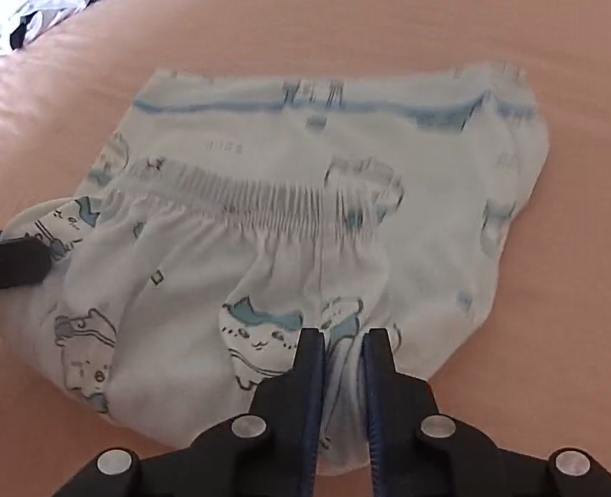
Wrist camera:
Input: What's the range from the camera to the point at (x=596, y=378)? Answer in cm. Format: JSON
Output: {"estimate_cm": 14.7}
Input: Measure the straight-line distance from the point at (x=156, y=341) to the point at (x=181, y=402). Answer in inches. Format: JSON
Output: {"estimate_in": 0.9}
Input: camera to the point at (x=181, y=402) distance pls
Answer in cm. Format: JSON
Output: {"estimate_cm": 13.4}
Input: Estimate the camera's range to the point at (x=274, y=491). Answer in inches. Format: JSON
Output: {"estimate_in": 2.5}
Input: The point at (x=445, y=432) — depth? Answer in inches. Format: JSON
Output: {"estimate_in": 2.8}
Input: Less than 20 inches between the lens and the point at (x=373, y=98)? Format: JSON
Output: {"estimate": true}
